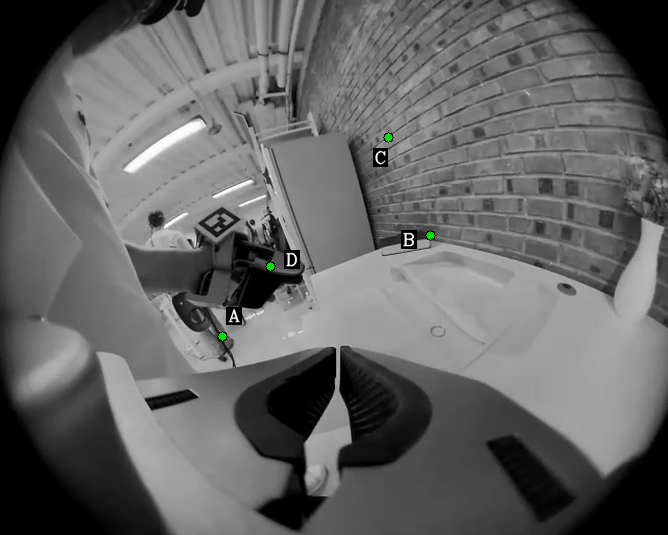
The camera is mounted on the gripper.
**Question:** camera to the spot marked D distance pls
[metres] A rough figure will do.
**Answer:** 0.25 meters

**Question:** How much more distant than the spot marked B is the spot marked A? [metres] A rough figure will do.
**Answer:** 0.86 meters

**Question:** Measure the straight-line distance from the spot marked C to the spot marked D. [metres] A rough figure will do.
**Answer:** 0.95 meters

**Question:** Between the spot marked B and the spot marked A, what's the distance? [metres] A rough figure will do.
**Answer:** 2.27 meters

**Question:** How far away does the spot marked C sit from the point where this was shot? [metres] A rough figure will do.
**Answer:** 0.71 meters

